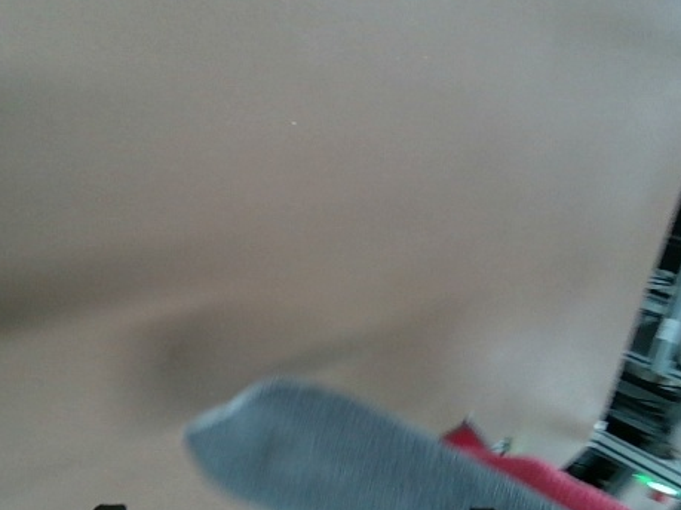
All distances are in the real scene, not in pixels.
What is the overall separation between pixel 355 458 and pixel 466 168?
47.8 centimetres

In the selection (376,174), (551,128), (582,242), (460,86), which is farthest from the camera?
(582,242)

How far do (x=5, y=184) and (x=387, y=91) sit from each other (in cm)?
33.2

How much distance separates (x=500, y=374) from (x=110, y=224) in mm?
747

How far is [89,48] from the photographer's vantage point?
346 mm

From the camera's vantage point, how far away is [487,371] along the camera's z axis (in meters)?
0.92

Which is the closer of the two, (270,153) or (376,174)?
(270,153)

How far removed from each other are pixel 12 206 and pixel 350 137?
0.28m

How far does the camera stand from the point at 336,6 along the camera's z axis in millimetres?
466

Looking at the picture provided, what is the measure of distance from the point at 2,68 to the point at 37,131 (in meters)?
0.04

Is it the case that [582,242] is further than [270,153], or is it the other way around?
[582,242]

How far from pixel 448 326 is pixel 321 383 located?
0.23m

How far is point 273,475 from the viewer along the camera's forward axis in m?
0.28

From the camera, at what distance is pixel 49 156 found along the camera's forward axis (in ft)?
1.14

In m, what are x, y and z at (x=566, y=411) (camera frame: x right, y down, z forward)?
(0.525, 0.365, 1.315)

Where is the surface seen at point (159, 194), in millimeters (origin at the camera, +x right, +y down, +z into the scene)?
(-127, -42, 407)

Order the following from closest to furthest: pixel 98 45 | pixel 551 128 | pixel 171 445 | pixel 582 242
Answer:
pixel 98 45, pixel 171 445, pixel 551 128, pixel 582 242

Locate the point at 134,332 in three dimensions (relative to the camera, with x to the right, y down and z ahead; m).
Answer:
(-0.155, 0.059, 0.427)

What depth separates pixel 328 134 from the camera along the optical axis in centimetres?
50.4

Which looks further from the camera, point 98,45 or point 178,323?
point 178,323

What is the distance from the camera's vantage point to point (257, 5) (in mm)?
416

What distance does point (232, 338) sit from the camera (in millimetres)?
500

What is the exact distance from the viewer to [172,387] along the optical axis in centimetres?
46.9
